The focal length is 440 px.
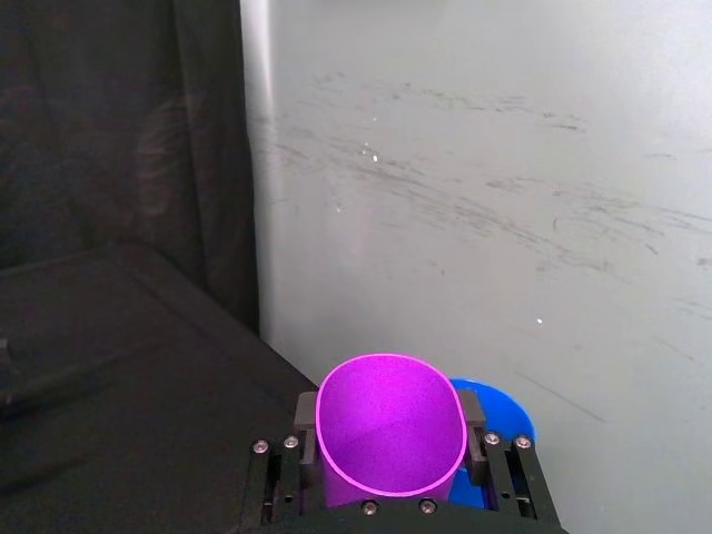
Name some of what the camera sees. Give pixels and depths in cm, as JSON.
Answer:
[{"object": "purple cup", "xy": [389, 427], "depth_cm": 17.2}, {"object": "blue cup", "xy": [503, 406], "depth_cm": 23.9}]

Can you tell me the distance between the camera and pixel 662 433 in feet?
1.57

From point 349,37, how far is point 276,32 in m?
0.20

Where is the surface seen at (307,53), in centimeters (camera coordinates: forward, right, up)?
(75.9, -8.3, 37.3)

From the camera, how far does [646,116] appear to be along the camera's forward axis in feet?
1.36

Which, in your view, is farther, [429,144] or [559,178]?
[429,144]

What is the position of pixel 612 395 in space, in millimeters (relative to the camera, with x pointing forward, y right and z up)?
(510, 302, -150)

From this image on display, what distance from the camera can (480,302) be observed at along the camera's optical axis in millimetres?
621

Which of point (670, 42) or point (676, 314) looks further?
point (676, 314)

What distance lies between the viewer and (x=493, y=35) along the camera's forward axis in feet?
1.66

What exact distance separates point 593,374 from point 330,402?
47.0 cm

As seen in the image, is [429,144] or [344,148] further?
[344,148]

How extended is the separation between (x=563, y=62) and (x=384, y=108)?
10.63 inches

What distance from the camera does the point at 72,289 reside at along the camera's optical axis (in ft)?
2.07

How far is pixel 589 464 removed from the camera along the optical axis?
56.0 cm

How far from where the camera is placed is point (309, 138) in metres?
0.82

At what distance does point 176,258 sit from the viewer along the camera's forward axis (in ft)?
2.76

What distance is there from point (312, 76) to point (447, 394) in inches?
28.57
